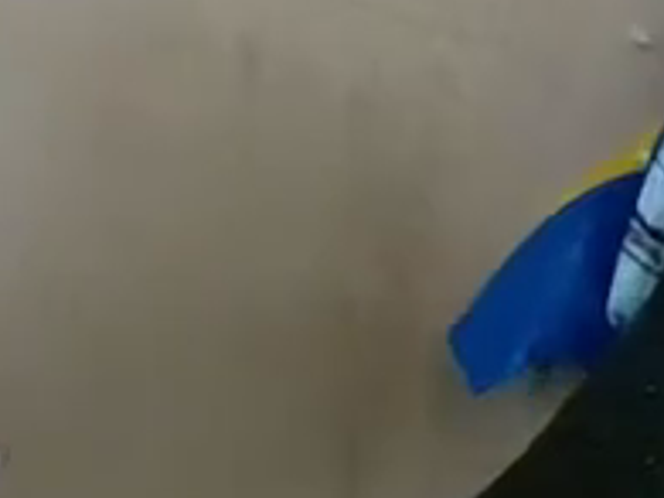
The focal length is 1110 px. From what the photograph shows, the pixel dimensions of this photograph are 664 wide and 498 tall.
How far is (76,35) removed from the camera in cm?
8.7

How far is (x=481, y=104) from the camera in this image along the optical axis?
91mm

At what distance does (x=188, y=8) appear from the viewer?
8.7cm

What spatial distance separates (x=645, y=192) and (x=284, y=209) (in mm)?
34

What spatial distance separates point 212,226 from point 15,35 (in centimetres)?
2.0

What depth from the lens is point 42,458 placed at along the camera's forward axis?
95 millimetres

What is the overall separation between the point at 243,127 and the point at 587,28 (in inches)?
1.16

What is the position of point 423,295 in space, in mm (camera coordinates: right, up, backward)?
(8, -4, -96)

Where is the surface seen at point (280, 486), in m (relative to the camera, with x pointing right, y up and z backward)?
(-0.004, -0.020, -0.098)

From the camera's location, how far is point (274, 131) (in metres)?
0.090

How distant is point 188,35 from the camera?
0.088 m

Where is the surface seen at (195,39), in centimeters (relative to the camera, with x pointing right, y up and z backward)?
(-1.0, 1.6, -8.8)

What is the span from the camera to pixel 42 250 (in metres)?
0.090

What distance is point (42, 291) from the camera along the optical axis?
9.1 cm

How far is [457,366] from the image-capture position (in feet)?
0.321

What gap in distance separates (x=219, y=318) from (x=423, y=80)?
25 millimetres
